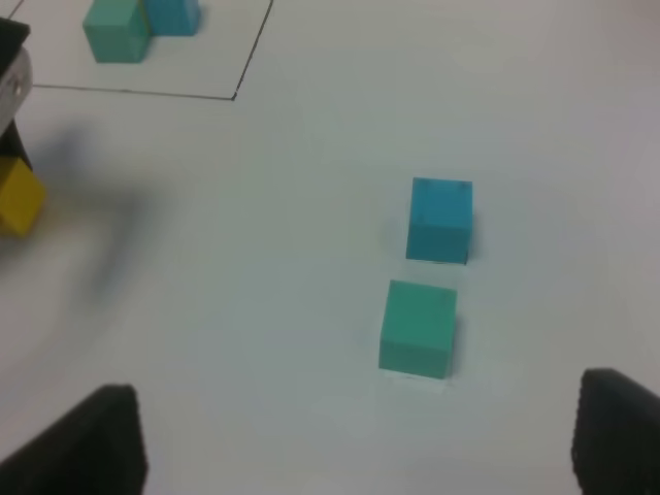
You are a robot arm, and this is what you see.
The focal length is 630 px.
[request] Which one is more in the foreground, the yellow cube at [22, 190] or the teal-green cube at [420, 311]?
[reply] the teal-green cube
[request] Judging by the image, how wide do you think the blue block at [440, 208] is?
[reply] 0.040 m
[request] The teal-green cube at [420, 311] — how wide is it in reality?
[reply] 0.040 m
